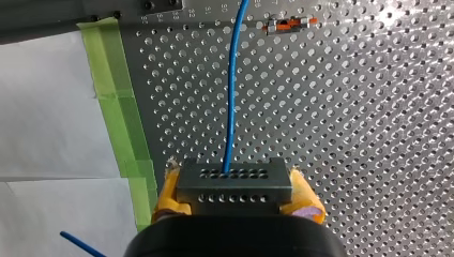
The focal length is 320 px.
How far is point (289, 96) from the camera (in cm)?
42.3
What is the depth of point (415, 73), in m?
0.401
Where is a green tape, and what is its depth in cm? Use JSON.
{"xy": [101, 35], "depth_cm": 41.0}
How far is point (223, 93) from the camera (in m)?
0.424
